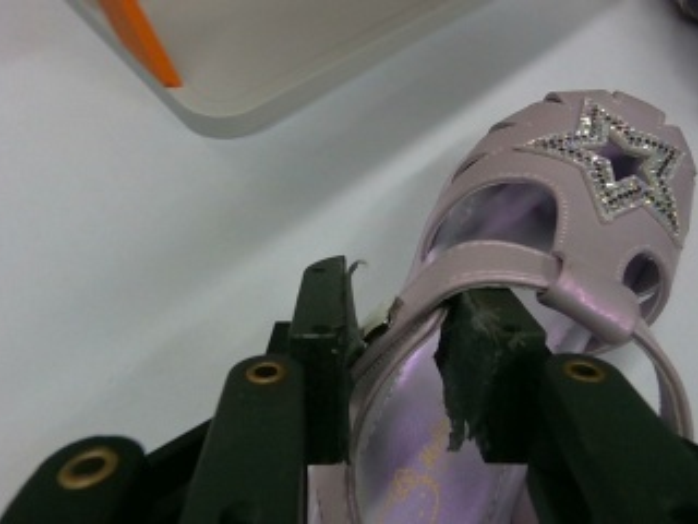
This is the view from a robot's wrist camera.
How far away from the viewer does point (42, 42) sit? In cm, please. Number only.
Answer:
22.5
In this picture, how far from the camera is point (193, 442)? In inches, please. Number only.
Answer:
2.7
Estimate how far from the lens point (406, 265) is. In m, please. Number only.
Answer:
0.176
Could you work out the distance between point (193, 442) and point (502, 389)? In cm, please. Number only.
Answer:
4.8
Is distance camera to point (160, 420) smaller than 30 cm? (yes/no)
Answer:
yes
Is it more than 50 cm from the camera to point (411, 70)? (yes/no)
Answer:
no
